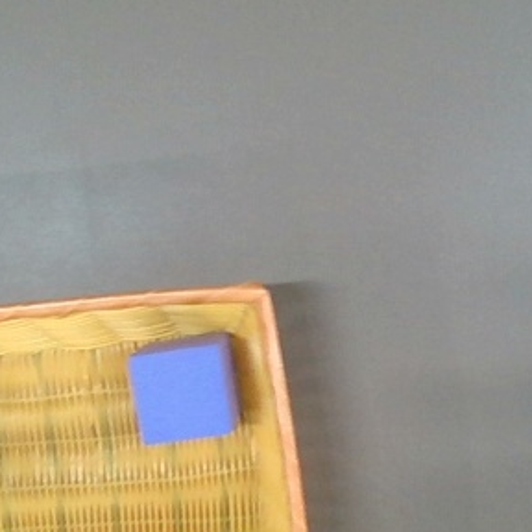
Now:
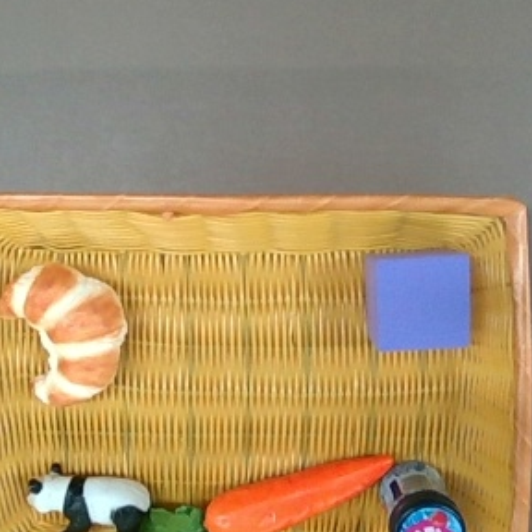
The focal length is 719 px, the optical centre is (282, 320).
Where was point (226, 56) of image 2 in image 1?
[1, 165]
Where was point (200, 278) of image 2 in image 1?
out of view
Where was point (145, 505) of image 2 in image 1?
out of view
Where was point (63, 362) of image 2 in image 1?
out of view
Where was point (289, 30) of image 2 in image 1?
[56, 134]
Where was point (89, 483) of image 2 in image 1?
out of view
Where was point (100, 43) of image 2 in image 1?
out of view
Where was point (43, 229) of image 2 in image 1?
out of view
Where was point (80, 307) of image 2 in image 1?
out of view
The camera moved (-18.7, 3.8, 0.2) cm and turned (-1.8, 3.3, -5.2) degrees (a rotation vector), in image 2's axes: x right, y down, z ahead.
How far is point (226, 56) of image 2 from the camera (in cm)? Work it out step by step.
In image 1: (1, 165)
Lens distortion: small
Corrected for the turn = (1, 165) rotated by (1.8, -3.3, 5.2) degrees = (-33, 109)
Parallax in x = -33 - 226 = -259 px
Pixels from centre = -33 - 282 = -315 px
Depth = (focal length * move right - pixels from centre * move ahead) / parallax = (719 * (-18.7) - (-315) * 0.2) / (-259) = (-13445.3 - (-63)) / (-259) = -13382.3 / (-259) = 51.7 cm
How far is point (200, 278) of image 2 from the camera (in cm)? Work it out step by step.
In image 1: out of view, so can't triangulate
Estimated depth ~ 52.5 cm
